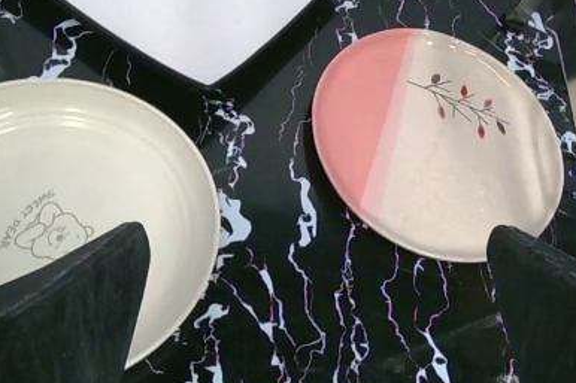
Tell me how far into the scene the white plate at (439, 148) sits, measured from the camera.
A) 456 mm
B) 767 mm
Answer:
A)
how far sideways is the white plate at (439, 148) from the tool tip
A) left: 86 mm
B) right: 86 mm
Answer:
B)
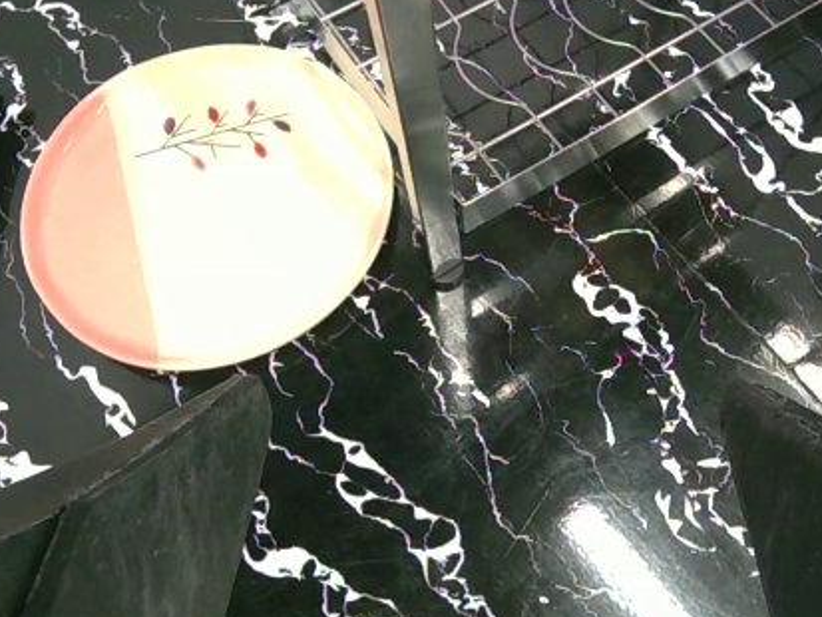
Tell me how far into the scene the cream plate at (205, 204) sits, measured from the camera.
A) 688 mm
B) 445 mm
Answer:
B)
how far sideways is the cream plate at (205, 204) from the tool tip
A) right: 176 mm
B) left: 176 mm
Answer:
B)
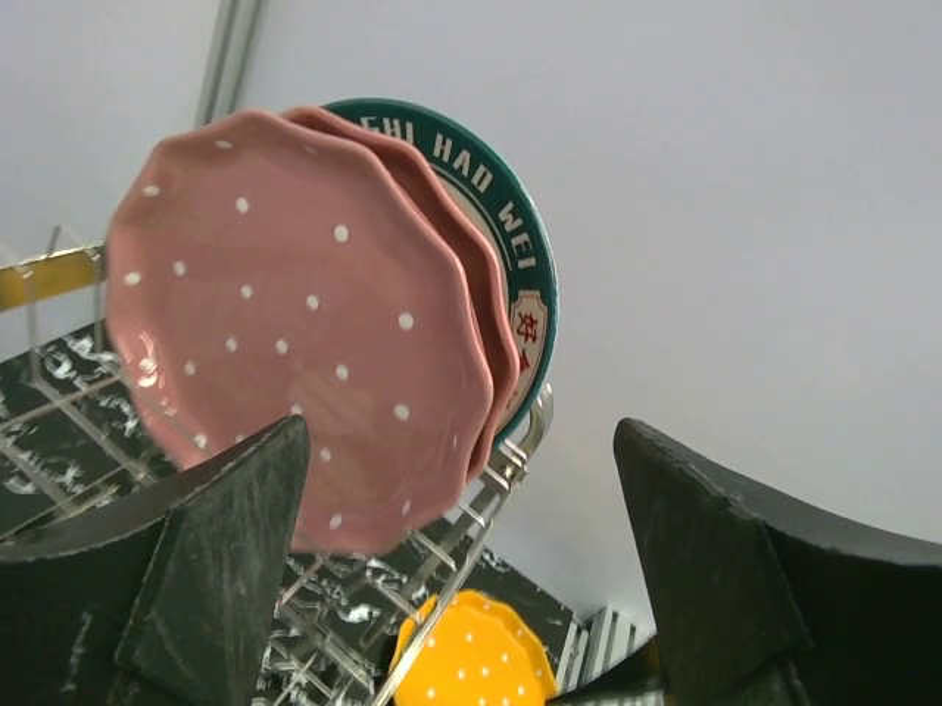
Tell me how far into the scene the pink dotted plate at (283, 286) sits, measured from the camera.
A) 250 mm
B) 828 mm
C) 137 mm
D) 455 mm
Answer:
A)
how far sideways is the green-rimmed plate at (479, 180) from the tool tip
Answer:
Right: 4 mm.
